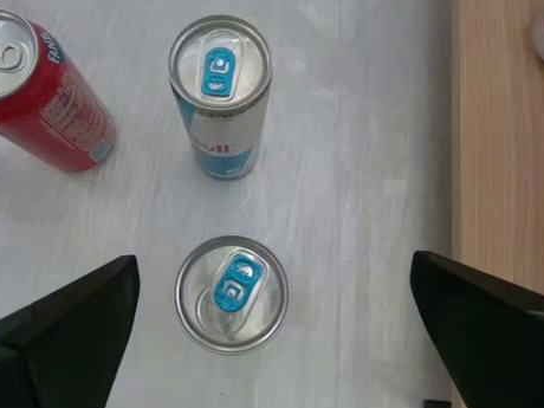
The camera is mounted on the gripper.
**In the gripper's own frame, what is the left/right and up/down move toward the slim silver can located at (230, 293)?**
Left 15 mm, then down 37 mm

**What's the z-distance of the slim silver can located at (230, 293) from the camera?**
Around 170 mm

